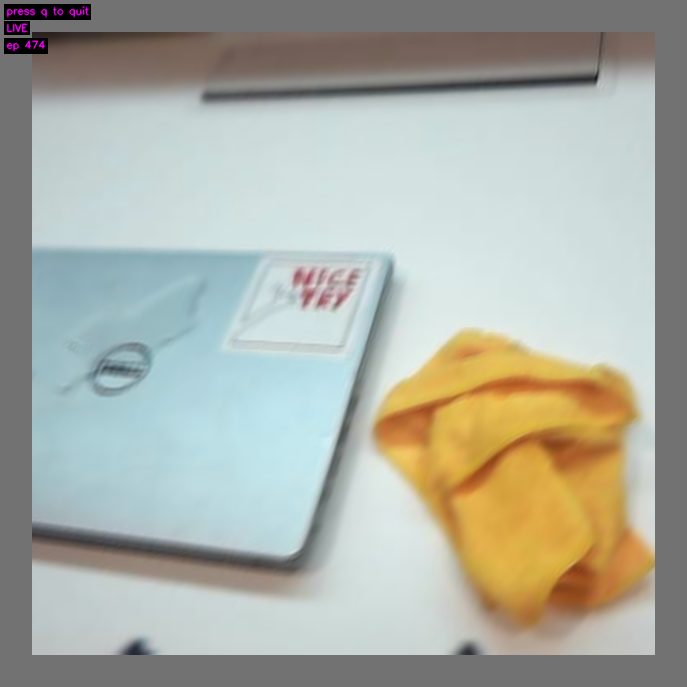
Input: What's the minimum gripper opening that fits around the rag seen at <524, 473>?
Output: 4.7 inches
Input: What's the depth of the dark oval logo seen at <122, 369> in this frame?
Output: 19.5 inches
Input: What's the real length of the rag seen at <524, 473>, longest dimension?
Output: 6.9 inches
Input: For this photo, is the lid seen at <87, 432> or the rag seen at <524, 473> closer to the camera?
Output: the rag
